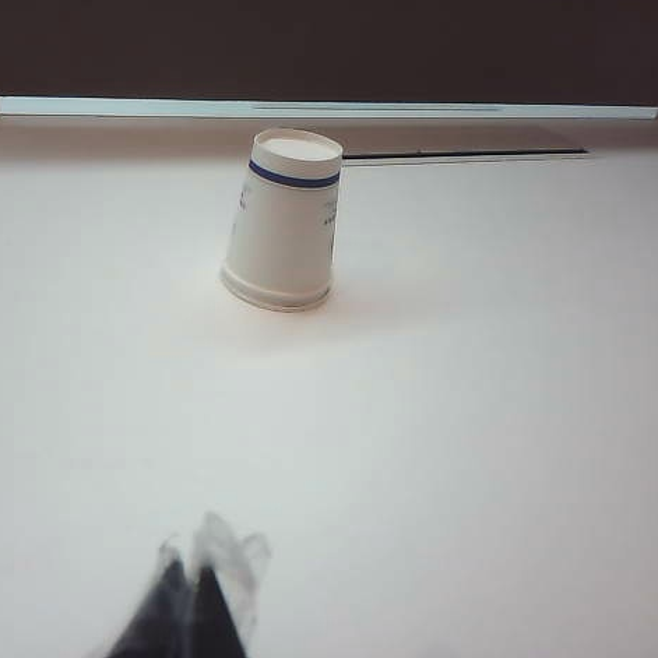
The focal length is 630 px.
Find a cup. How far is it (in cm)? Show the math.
Pixel: (280, 257)
Edge pixels: (268, 308), (312, 133)
Size in the image = sqrt((312 - 268)^2 + (308 - 133)^2) = 180 px
Physical size: about 11.1 cm
Distance from the camera = focal length * physical size / size in the image = 630 * 11.1 / 180 = 38.9 cm
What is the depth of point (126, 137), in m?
0.626
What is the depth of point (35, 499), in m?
0.262
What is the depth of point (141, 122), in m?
0.669
